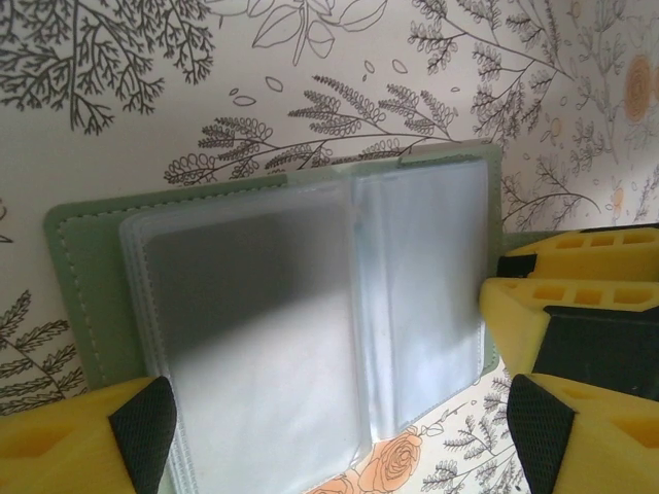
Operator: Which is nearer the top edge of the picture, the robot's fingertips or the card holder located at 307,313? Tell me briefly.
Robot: The card holder located at 307,313 is closer to the top edge than the robot's fingertips.
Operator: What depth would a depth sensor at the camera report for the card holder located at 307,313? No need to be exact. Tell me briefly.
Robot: Approximately 5 in.
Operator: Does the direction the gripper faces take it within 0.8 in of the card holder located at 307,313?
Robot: Yep.
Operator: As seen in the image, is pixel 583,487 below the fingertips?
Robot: Yep.
